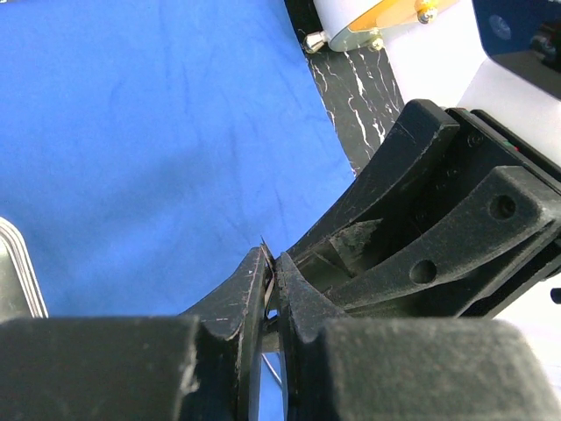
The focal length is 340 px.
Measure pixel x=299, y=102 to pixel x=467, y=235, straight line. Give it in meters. 0.377
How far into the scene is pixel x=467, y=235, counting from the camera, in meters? 0.112
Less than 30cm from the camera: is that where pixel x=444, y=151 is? yes
